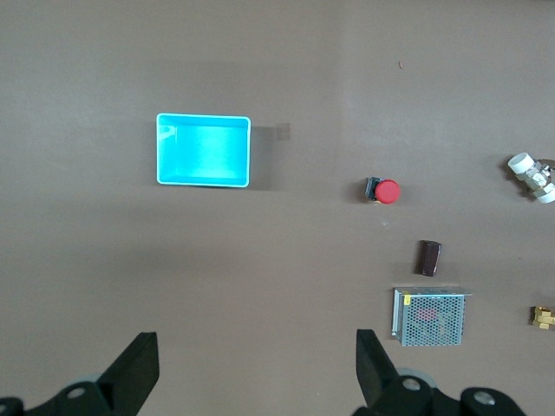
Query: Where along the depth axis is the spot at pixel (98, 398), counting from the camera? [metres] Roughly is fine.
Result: The camera sees the spot at pixel (98, 398) at a depth of 0.10 m.
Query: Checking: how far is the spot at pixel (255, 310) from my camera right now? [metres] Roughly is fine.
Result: The camera is separated from the spot at pixel (255, 310) by 0.63 m.
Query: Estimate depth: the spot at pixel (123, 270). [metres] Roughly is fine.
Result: The distance from the camera to the spot at pixel (123, 270) comes out to 0.62 m.
